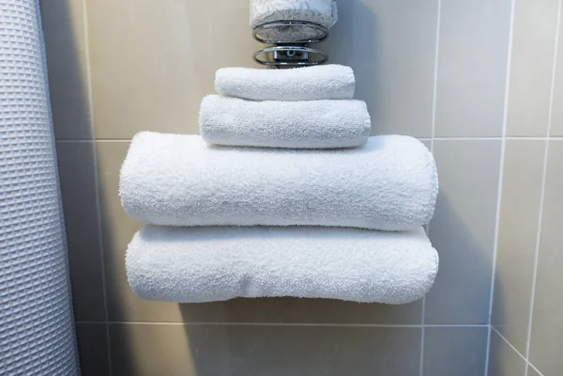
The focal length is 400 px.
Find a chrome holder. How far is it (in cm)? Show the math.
Pixel: (288, 45)
Edge pixels: (252, 36), (327, 54)
Apparent span = sqrt((327 - 252)^2 + (54 - 36)^2) = 77 px
Real span: about 9.5 cm
Depth = focal length * real span / apparent span = 400 * 9.5 / 77 = 49.4 cm
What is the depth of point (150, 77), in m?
0.527
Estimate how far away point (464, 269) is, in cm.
54.4
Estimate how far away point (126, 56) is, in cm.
52.5
